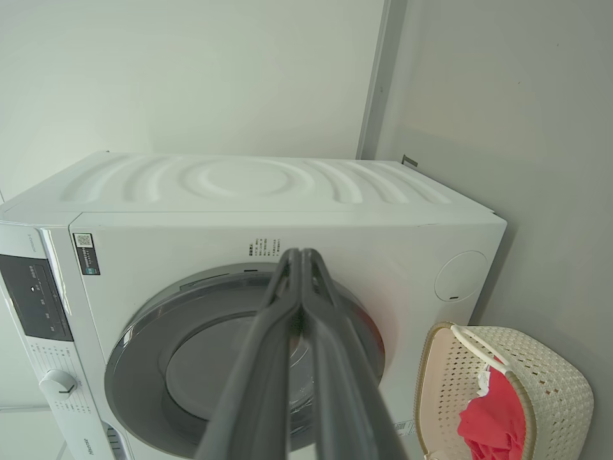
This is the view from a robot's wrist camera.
What's the depth of the surface at 302,131 in this frame? Answer in inches. Answer in a sentence. Looking through the camera, the surface at 302,131 is about 33.5 inches away.
Given the surface at 166,26 and the surface at 337,49, return the one farther from the camera. Answer in a sentence. Given the surface at 166,26 and the surface at 337,49, the farther one from the lens is the surface at 337,49.
How far does the surface at 166,26 sit from the surface at 302,131? Answer in inches. Answer in a sentence. The surface at 302,131 and the surface at 166,26 are 15.7 inches apart.
